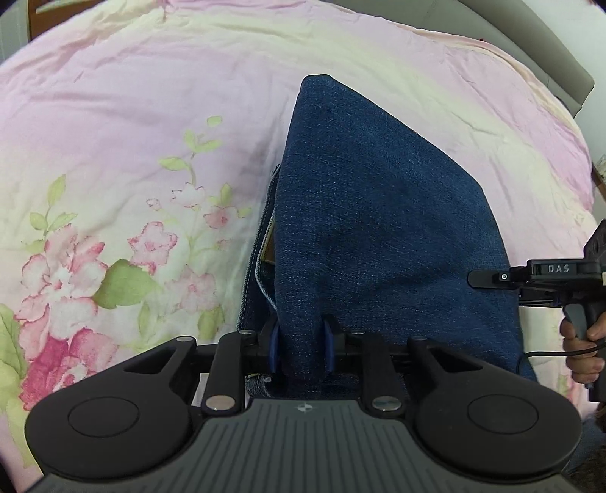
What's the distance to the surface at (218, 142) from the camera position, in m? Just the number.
0.212

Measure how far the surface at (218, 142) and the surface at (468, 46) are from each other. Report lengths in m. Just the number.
0.937

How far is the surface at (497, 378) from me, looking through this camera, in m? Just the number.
0.060

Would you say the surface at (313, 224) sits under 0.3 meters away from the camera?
Yes

